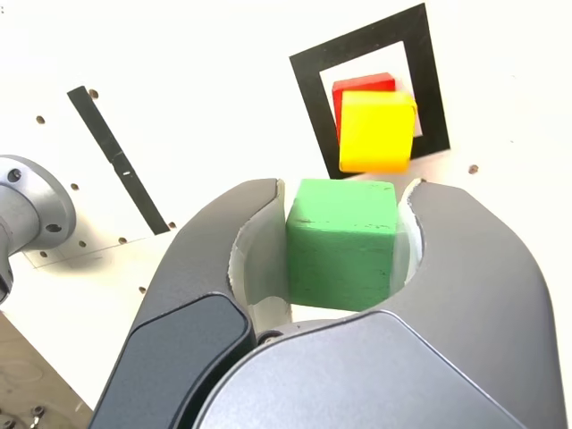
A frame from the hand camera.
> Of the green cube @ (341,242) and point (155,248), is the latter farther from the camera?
yes
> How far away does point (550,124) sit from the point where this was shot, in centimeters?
25.4 centimeters
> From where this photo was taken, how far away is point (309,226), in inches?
4.3 inches
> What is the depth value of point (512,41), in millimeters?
233 millimeters
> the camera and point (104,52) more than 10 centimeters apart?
yes
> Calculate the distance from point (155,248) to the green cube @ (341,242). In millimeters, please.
302 millimeters
